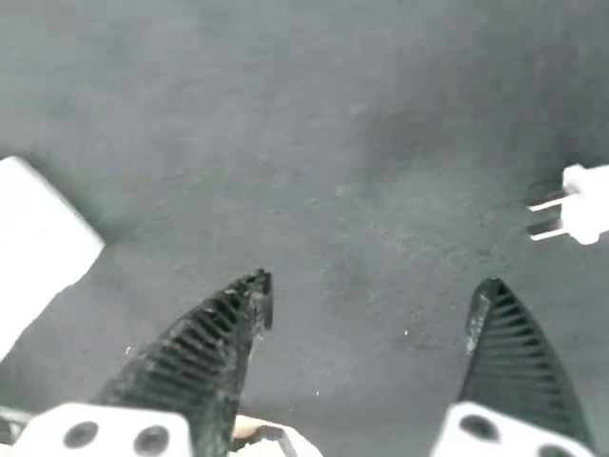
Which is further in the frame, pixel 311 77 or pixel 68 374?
pixel 68 374

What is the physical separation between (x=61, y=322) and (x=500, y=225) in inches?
7.88

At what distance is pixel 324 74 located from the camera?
120 millimetres

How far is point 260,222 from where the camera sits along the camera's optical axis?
0.515ft

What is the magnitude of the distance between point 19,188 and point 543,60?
174 mm

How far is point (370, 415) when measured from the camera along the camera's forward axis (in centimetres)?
24.2

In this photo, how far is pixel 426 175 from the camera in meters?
0.14

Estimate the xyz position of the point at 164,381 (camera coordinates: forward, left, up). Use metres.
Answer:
(0.086, 0.027, -0.032)

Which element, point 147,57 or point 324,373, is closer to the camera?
point 147,57

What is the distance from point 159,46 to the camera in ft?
0.39

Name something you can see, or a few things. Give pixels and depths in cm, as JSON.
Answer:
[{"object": "white block", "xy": [37, 252], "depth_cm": 17.8}, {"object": "small plug", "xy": [580, 215], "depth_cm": 13.3}]

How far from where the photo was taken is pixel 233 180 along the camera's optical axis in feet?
0.48

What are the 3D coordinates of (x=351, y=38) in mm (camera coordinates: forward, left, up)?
(113, -14, 48)

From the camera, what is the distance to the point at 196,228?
0.16 meters

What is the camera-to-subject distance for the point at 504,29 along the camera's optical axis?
0.353 ft

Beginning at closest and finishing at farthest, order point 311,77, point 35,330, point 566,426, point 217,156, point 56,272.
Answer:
1. point 566,426
2. point 311,77
3. point 217,156
4. point 56,272
5. point 35,330

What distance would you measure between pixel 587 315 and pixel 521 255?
0.05m

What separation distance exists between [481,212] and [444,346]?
0.08 m
